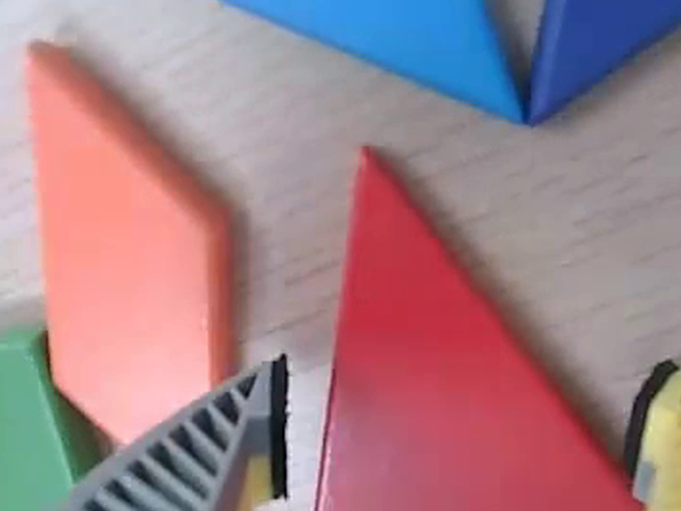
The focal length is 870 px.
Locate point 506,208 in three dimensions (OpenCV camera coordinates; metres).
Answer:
(0.023, -0.007, 0.122)

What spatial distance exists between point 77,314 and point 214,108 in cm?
3.6

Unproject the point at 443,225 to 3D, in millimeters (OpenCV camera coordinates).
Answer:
(14, -4, 123)

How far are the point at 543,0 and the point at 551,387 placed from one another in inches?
2.11

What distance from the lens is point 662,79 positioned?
11.6 centimetres

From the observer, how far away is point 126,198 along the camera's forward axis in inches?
4.68

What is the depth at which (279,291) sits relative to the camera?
0.420 ft

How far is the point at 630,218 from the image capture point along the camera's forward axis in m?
0.121

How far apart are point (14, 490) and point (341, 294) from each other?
0.059 metres

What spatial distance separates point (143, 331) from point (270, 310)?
19mm

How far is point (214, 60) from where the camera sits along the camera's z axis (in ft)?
0.388

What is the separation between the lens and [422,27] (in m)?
0.109

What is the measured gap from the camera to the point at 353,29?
10.9 cm

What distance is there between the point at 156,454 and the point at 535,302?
5.7 centimetres

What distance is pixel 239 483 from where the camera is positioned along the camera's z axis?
10.5cm

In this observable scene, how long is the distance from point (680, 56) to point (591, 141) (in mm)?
15

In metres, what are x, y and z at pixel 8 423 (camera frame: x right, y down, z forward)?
(-0.049, 0.025, 0.130)

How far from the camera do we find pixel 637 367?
12.8 cm
